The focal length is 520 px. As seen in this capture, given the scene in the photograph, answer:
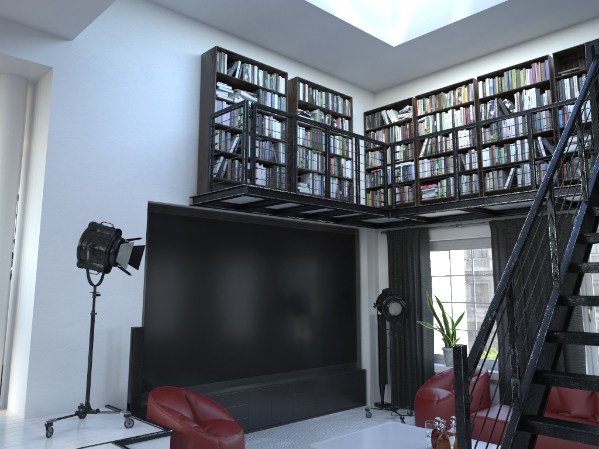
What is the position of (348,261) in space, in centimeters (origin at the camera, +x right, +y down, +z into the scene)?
(69, 81, 726)

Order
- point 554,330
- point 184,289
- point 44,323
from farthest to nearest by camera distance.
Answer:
point 184,289, point 44,323, point 554,330

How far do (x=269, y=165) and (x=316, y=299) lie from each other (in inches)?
75.2

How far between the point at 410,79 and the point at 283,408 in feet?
15.5

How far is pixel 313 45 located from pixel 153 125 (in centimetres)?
231

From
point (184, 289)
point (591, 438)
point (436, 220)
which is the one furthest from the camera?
point (436, 220)

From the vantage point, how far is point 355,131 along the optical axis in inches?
296

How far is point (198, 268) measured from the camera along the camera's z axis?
557cm

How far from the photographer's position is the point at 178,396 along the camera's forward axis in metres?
4.52

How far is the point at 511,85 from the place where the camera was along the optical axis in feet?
19.9

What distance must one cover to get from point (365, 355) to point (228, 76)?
4.17 m

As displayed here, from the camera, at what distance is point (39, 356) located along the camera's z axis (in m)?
4.30

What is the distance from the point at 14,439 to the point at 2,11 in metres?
3.35

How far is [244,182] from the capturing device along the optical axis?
4.82 meters

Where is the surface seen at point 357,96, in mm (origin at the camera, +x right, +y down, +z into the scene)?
(858, -1586, 7638)

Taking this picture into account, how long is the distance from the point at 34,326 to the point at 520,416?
3774 mm

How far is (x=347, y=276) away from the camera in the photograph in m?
7.20

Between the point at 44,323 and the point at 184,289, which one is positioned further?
the point at 184,289

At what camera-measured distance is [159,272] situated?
207 inches

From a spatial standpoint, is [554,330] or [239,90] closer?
[554,330]

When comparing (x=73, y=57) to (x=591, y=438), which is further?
(x=73, y=57)

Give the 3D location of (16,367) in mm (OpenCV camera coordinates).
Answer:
(-2445, 1413, 4472)

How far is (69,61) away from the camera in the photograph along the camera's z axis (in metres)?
4.76
